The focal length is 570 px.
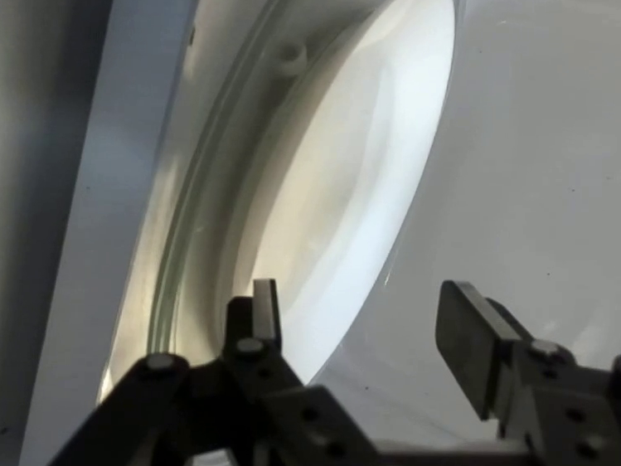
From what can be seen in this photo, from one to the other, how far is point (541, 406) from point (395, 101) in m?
0.20

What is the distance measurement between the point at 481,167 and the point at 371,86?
16.4 centimetres

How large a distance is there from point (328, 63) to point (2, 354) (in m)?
0.15

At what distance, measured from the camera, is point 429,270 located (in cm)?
40.9

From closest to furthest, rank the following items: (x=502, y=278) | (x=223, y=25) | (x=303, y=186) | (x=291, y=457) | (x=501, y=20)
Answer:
(x=291, y=457) → (x=223, y=25) → (x=303, y=186) → (x=501, y=20) → (x=502, y=278)

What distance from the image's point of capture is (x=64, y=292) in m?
0.17

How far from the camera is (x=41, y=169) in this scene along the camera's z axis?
167mm

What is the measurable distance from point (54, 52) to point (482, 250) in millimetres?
310

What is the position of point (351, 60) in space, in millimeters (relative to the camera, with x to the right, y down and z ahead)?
(14, -60, 203)

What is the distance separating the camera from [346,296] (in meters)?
0.31

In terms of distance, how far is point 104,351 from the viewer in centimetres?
16.6

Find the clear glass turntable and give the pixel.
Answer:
[193,220]

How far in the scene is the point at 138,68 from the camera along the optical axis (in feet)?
0.49

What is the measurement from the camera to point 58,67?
159 millimetres

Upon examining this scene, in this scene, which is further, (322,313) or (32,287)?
(322,313)

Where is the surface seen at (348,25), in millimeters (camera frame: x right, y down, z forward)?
(14, -77, 216)

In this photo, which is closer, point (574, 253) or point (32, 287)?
point (32, 287)

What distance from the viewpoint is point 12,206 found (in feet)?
0.53
